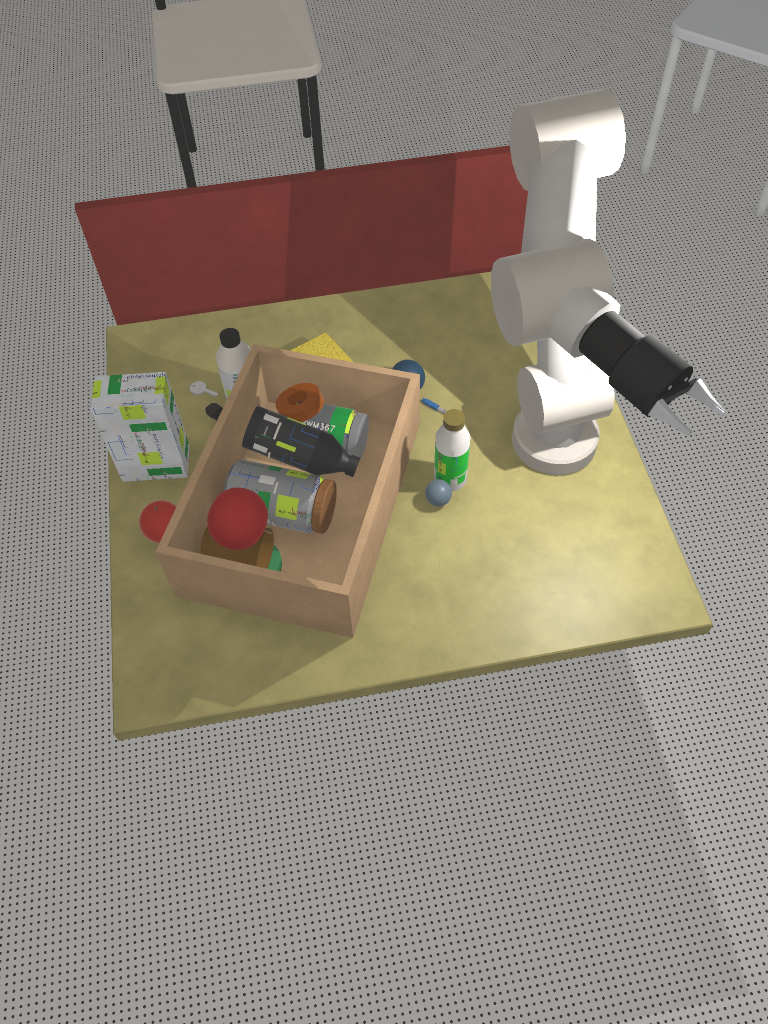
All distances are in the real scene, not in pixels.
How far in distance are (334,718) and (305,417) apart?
0.804m

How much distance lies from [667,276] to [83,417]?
5.474 ft

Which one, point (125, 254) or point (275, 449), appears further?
point (125, 254)

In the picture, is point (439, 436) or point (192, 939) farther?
point (192, 939)

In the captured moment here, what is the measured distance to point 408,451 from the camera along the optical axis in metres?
1.380

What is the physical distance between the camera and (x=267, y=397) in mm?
1459

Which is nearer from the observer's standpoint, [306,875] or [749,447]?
[306,875]

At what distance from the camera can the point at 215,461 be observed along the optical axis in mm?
1290

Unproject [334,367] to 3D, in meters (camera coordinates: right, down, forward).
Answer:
(-0.074, -0.215, 1.356)

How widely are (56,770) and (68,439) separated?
34.14 inches

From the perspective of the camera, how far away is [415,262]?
5.766 ft

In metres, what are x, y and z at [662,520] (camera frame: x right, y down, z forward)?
(0.407, 0.012, 1.329)

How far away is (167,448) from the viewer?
1.328 m

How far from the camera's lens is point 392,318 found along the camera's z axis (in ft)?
5.155

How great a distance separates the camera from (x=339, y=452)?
1.270 meters

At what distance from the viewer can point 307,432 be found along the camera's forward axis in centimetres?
126.1

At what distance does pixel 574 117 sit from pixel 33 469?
167.4 centimetres

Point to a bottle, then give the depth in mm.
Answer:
(452, 450), 1283 mm
